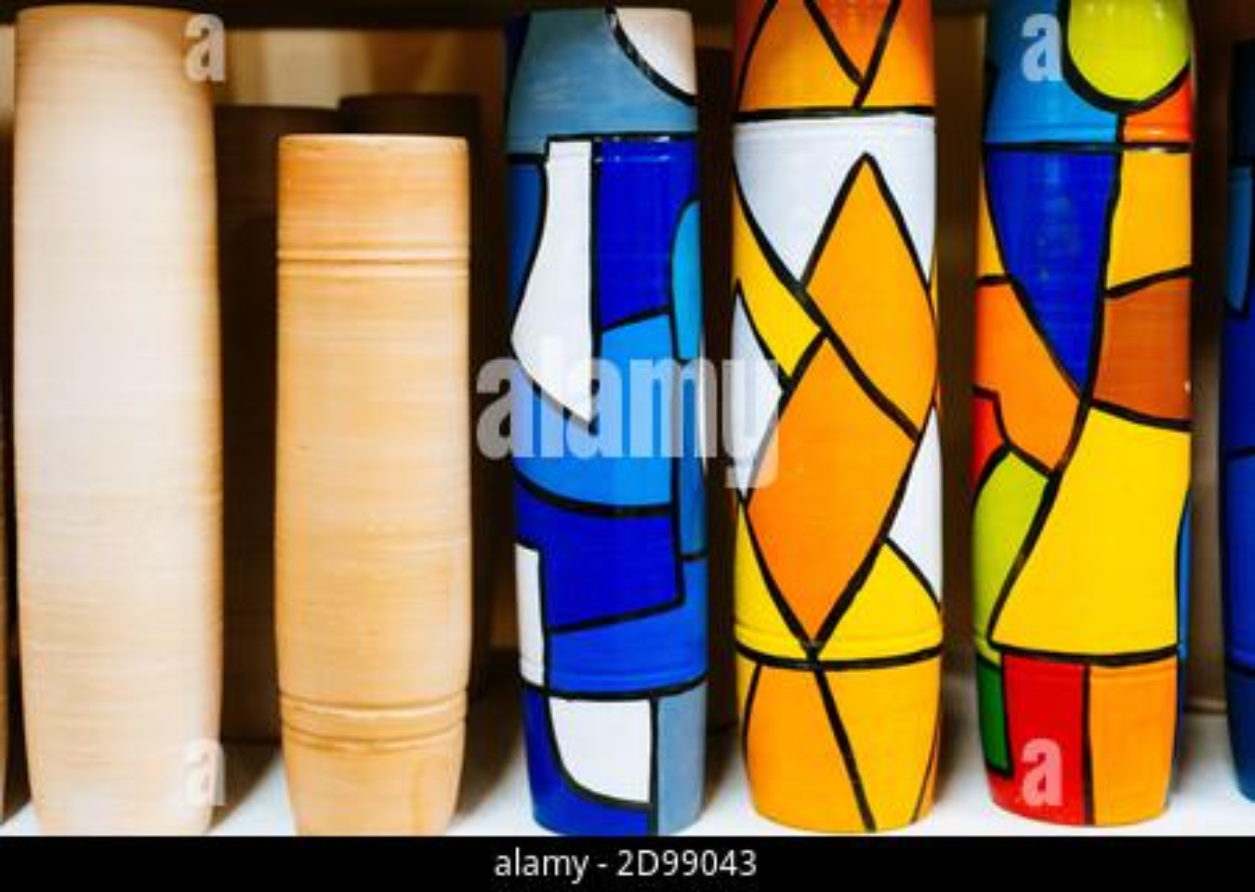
Input: The hand-painted vase at 609,416 — depth in m?
Output: 1.27 metres
Input: Can you measure the hand-painted vase at 609,416 to the cylindrical vase at 372,478 in m?
Output: 0.12 metres
Input: Does the gap between the lens and the cylindrical vase at 372,478 exceed 3 metres? (Y/N)
Output: N
Input: At what distance from the camera does the spot at 355,397 appear in m?
Output: 1.23 metres
Input: So is the spot at 1150,450 further from the camera than 1.7 metres, would you say? (Y/N)
Output: N
